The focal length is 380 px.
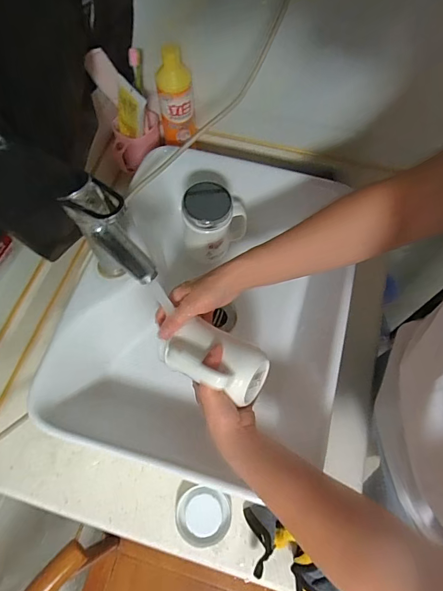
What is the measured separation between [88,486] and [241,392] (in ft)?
0.935

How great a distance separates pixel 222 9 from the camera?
1.929 ft

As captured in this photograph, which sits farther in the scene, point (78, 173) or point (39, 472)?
point (39, 472)

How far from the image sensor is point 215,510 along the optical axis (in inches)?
20.43

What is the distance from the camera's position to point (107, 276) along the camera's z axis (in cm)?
53.7

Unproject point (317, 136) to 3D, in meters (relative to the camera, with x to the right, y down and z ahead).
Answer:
(0.180, -0.298, 0.713)

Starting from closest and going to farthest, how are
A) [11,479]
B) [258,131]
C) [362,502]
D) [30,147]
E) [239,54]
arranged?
[362,502] < [30,147] < [11,479] < [239,54] < [258,131]

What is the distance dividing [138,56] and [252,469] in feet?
1.989

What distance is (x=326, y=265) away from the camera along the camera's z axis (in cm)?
47.0

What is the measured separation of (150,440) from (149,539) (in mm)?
127

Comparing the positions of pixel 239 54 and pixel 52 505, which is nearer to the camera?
pixel 52 505

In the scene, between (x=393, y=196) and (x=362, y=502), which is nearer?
(x=362, y=502)

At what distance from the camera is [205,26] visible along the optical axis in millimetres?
593

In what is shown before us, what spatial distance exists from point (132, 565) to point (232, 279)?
2.253 feet

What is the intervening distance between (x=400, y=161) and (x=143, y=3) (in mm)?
492

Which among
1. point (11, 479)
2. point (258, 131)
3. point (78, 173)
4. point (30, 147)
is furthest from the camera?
point (258, 131)

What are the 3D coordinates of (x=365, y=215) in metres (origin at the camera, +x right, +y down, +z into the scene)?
(0.160, -0.089, 0.422)

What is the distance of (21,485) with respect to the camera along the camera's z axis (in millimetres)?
546

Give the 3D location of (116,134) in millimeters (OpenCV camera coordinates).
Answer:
(-197, -305, 719)

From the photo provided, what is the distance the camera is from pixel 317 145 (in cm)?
72.9

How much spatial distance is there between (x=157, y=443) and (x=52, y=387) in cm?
17.0

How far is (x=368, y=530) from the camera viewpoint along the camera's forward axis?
308 millimetres

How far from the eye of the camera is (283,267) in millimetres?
470
